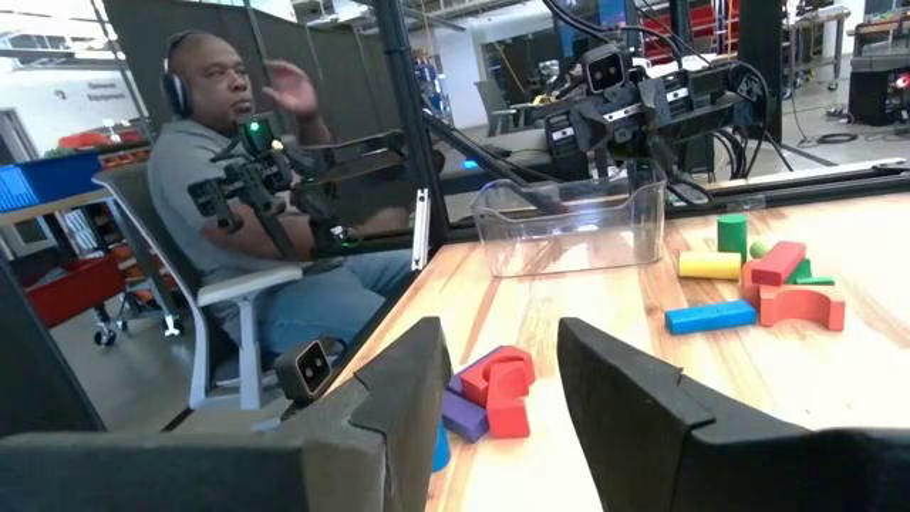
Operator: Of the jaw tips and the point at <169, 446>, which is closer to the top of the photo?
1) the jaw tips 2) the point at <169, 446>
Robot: 1
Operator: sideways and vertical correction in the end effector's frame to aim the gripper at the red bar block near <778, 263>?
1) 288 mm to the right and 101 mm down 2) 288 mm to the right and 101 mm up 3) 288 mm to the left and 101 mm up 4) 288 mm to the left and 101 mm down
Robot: 1
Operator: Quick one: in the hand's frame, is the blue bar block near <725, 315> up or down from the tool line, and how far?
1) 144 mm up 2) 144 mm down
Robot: 2
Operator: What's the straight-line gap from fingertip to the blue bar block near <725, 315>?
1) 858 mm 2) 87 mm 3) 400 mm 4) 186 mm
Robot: 3
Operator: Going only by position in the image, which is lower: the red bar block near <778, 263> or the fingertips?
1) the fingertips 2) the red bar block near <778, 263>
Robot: 1
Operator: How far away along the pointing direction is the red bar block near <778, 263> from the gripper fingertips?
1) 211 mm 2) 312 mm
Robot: 2
